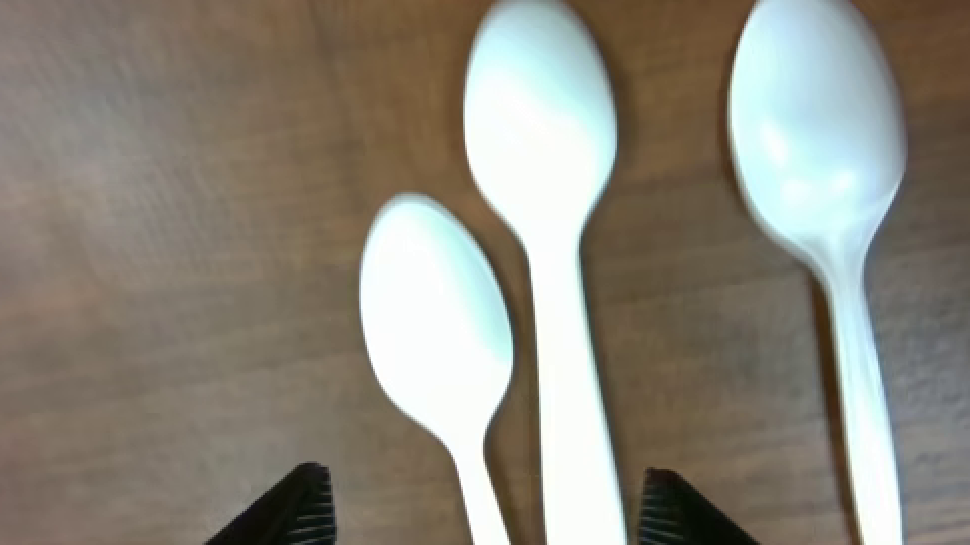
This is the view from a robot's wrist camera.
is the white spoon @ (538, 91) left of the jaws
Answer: No
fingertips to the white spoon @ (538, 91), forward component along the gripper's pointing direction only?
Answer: 0.076 meters more.
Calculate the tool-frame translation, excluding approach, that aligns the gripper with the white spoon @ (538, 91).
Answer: Move 0.011 meters to the right and 0.045 meters up.
